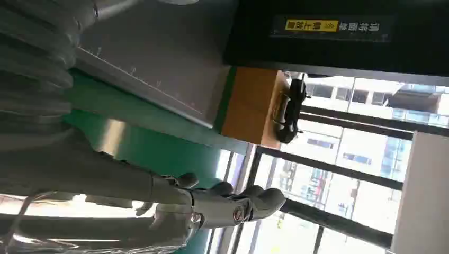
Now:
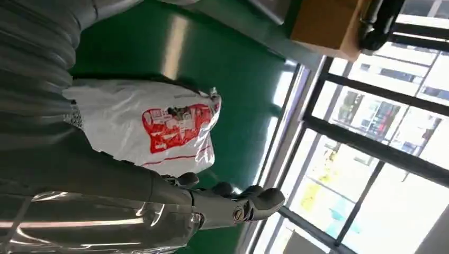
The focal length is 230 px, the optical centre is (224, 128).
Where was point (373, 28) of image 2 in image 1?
[283, 126]
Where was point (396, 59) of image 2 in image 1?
[316, 133]
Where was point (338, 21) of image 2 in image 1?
[256, 123]
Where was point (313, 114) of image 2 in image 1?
[256, 184]
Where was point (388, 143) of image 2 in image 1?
[324, 206]
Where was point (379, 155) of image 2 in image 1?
[318, 221]
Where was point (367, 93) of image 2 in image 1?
[299, 162]
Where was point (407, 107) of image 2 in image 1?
[332, 172]
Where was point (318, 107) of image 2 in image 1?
[260, 177]
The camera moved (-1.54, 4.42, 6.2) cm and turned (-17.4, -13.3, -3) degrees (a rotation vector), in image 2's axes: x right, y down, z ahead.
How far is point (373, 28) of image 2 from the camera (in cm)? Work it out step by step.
Match in image 1: (283, 126)
Lens distortion: small
Corrected for the turn = (283, 126) rotated by (17.4, 13.3, 3) degrees = (352, 55)
Parallax in y = 55 - 28 = 27 px
Pixels from centre = 55 - 128 = -73 px
Depth = (focal length * move down - pixels from centre * move ahead) / parallax = (230 * 4.42 - (-73) * 6.2) / 27 = (1016.6 - (-452.6)) / 27 = 1469.2 / 27 = 54.4 cm
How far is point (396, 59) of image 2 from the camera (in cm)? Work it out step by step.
Match in image 1: (316, 133)
Lens distortion: small
Corrected for the turn = (316, 133) rotated by (17.4, 13.3, 3) degrees = (393, 64)
Parallax in y = 64 - 59 = 5 px, too small to triangulate
Depth: about 257.7 cm
